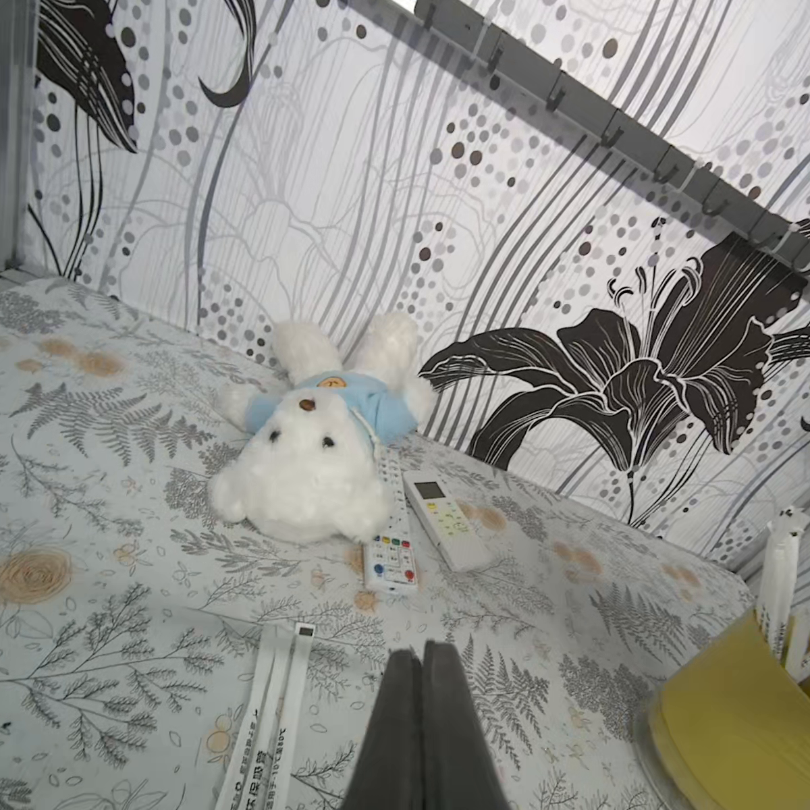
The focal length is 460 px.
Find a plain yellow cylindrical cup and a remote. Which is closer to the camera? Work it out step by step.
Plain yellow cylindrical cup: at (748, 746), depth ≈ 32.9 cm
Remote: at (464, 552), depth ≈ 47.6 cm
Comparison: 32.9 < 47.6
Answer: plain yellow cylindrical cup
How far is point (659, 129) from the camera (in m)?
0.512
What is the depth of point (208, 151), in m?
0.521
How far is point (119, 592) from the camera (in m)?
0.311
